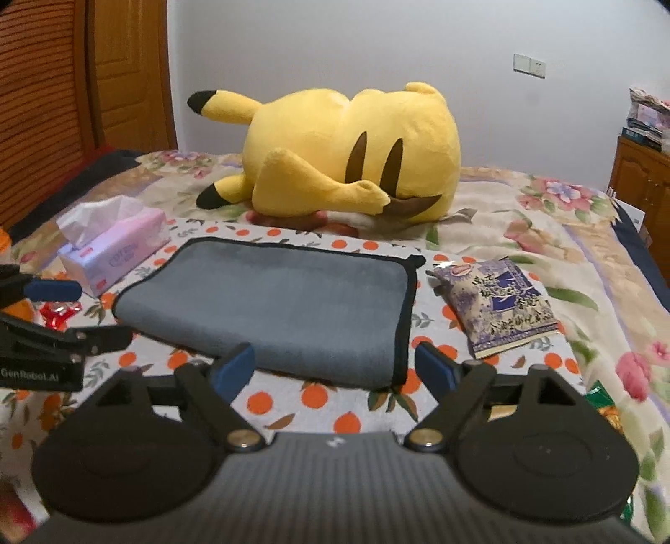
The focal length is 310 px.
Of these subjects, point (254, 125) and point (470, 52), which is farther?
point (470, 52)

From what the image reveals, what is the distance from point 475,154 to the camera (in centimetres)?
134.5

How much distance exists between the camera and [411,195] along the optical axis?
1.484 feet

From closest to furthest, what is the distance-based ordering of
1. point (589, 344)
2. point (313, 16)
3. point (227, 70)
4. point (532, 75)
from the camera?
point (589, 344) → point (532, 75) → point (313, 16) → point (227, 70)

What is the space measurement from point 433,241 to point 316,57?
131.3 centimetres

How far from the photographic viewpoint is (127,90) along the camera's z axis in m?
1.151

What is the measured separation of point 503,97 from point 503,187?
88.4 cm

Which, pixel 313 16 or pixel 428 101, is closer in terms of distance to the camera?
pixel 428 101

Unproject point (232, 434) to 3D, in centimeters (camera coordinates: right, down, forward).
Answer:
(-2.2, 3.3, 5.6)

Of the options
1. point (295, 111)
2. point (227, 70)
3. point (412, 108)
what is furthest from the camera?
point (227, 70)

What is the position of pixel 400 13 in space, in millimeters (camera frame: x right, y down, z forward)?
(296, -1212, 1039)

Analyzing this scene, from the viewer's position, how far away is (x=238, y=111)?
19.26 inches

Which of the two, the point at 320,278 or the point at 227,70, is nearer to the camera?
the point at 320,278

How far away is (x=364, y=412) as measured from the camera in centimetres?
21.5

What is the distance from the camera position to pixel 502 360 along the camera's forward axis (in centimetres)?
25.1

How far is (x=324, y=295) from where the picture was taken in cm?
31.1

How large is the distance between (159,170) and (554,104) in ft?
5.507

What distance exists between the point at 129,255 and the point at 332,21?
145.0 centimetres

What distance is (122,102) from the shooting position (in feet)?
3.788

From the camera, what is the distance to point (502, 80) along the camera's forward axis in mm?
1094

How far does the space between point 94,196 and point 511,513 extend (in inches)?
33.84

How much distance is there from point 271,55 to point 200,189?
3.666 ft

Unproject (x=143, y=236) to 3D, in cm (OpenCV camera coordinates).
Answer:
(-26.9, -5.2, 37.1)
